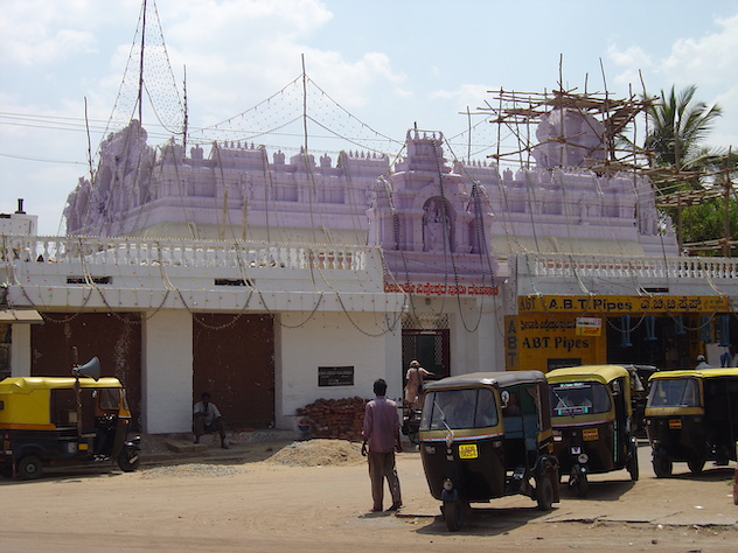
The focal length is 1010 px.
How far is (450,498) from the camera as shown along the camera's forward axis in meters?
10.6

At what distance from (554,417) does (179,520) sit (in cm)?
508

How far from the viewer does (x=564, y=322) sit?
25.7m

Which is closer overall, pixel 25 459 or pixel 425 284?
pixel 25 459

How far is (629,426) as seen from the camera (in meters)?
14.1

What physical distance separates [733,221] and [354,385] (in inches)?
1067

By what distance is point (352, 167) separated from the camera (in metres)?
32.9

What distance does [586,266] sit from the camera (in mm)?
26406

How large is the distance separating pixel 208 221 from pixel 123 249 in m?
10.5

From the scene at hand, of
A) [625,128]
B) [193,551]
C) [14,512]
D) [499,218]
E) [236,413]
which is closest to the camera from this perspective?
[193,551]

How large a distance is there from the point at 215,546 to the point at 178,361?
10953 mm

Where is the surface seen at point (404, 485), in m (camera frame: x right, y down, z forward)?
(0.53, 3.13, 15.05)

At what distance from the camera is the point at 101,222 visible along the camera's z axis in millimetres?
34969

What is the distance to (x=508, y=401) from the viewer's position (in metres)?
11.2

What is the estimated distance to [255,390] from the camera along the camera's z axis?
22016mm

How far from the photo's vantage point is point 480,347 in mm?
25141

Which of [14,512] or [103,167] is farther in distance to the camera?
[103,167]

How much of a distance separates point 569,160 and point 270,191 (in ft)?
47.4

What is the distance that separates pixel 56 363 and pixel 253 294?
4090 mm

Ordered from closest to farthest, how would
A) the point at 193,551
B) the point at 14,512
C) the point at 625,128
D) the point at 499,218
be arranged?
the point at 193,551 → the point at 14,512 → the point at 499,218 → the point at 625,128

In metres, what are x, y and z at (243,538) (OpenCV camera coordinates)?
(-1.31, 2.73, 10.52)

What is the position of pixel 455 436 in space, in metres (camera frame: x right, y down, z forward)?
(0.94, 1.73, 10.88)
